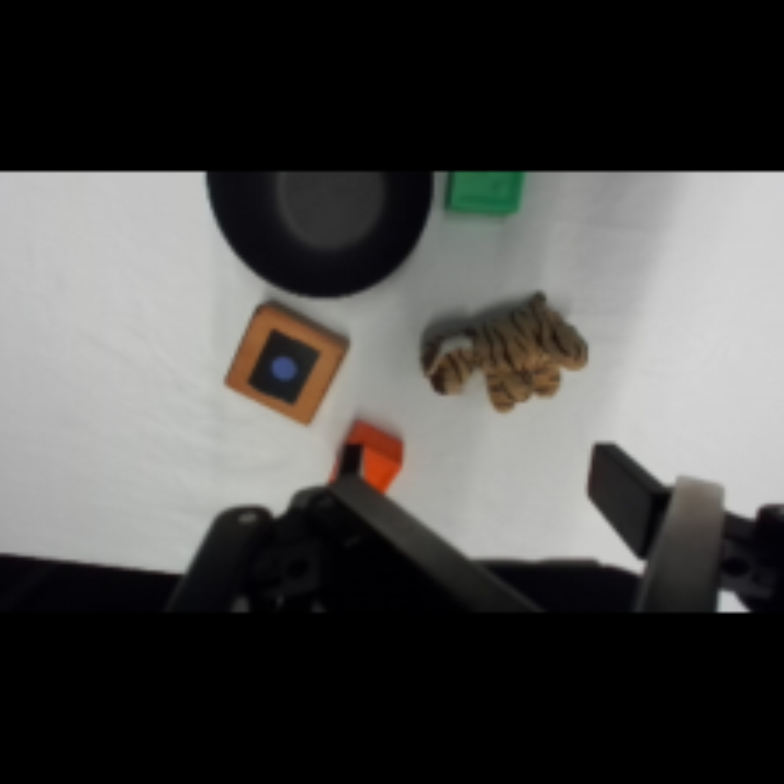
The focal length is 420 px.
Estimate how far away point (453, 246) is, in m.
0.393
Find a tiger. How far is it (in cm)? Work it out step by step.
Location: (509, 351)
Opposite edges: (436, 391), (575, 333)
Span in pixels = sqrt((575 - 436)^2 + (391 - 333)^2) = 151 px
True span ≈ 12.5 cm
Distance = focal length * true span / span in pixels = 420 * 12.5 / 151 = 34.8 cm
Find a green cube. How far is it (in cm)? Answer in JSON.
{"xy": [484, 190], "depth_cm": 33.3}
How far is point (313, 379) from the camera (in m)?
0.404
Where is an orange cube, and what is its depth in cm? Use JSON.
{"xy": [372, 460], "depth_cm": 41.4}
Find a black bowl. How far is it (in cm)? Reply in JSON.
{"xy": [320, 229], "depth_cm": 39.1}
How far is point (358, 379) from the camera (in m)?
0.437
